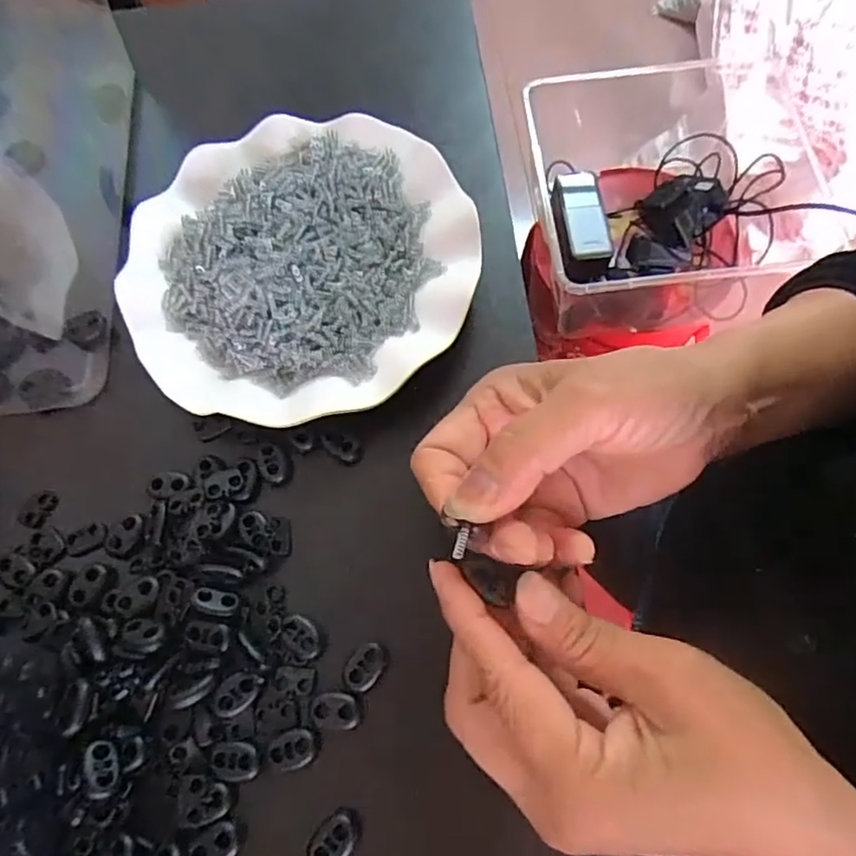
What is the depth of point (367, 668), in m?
0.260
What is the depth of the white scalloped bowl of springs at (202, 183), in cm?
32.5
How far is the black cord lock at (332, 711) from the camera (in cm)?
25.6
